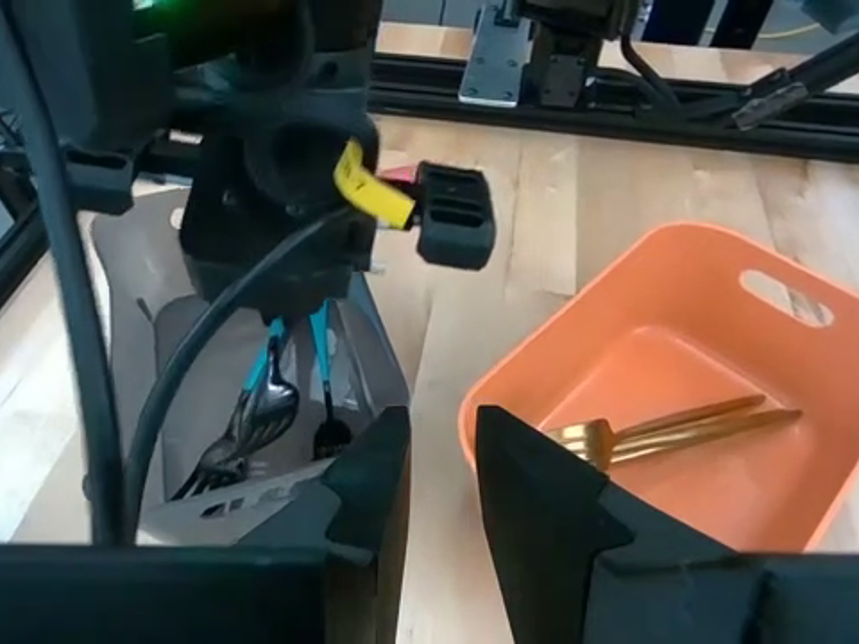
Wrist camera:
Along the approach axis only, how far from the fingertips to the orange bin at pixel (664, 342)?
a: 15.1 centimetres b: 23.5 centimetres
b

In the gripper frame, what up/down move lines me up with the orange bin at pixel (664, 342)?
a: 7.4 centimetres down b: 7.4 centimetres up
a

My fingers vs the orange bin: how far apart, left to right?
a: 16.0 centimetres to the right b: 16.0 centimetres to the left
a

